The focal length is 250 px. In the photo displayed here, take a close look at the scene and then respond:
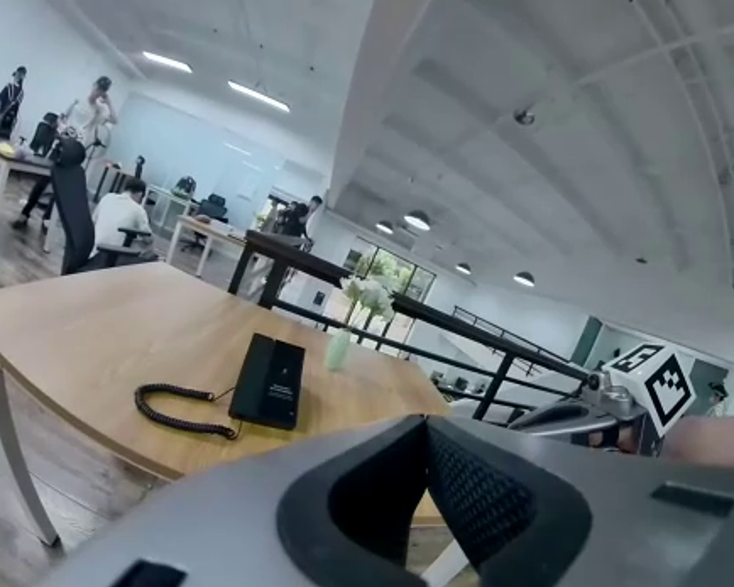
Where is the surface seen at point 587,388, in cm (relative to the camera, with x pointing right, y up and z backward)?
(24.2, -11.0, -20.9)

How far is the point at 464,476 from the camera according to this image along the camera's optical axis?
7.2 cm

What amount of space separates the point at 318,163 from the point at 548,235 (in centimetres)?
498.0

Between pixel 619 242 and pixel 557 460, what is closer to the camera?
pixel 557 460

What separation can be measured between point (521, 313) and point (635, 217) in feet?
12.53

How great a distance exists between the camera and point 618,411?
5.93 inches

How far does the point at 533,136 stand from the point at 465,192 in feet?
6.56

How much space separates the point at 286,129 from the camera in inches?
187.42

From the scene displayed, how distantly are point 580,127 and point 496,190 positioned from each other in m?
2.05

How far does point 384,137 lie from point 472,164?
5.414 feet

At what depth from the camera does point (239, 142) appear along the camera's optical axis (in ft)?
15.04

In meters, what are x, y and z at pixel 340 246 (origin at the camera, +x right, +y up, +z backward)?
(-0.683, 1.202, -6.556)

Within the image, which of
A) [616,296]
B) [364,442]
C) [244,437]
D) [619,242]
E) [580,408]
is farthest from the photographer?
[616,296]

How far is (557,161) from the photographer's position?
2654mm

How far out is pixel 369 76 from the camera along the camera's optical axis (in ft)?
4.70

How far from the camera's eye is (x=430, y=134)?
3.65 m

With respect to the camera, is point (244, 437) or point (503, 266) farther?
point (503, 266)

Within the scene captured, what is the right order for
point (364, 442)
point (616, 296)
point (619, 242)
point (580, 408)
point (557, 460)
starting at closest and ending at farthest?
point (557, 460)
point (364, 442)
point (580, 408)
point (619, 242)
point (616, 296)

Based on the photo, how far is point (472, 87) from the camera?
95.87 inches

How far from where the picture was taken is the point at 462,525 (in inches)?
2.63

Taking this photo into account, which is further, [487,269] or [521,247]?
[487,269]

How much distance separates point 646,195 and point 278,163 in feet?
20.60

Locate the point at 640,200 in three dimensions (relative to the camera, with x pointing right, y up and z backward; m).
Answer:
(3.605, 1.322, -2.124)
